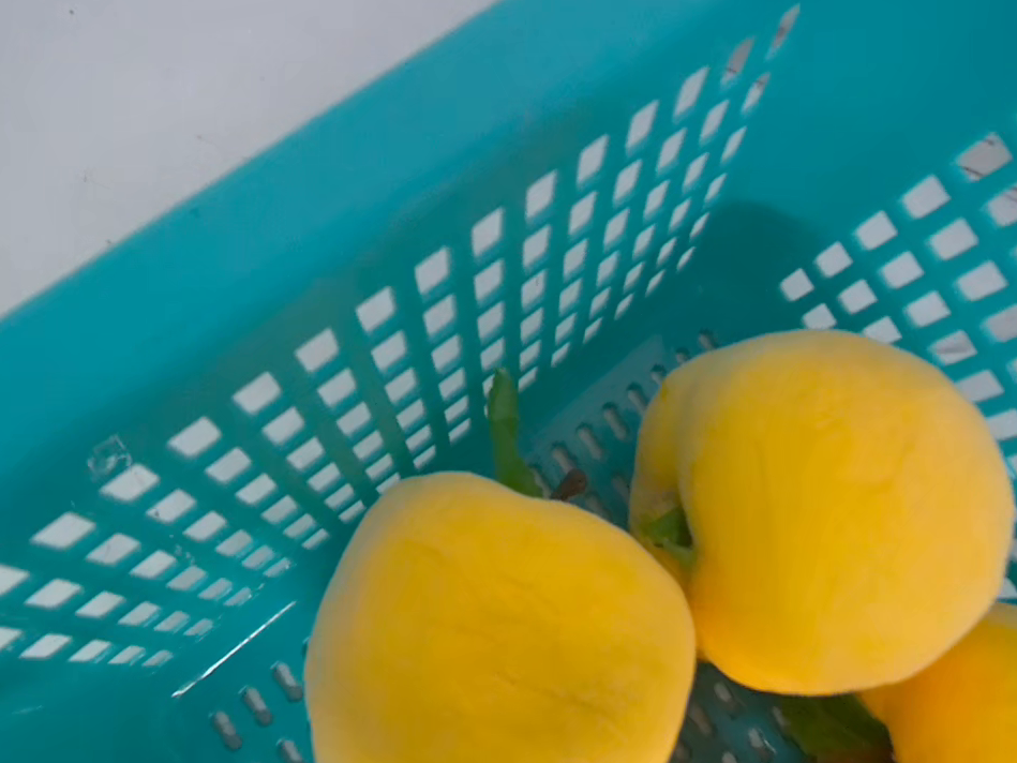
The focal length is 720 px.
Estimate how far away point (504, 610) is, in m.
0.117
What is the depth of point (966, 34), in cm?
13.1
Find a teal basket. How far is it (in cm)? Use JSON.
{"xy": [888, 98], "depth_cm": 14.3}
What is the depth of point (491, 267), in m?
0.123
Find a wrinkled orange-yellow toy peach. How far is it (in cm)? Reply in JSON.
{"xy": [503, 629], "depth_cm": 11.7}
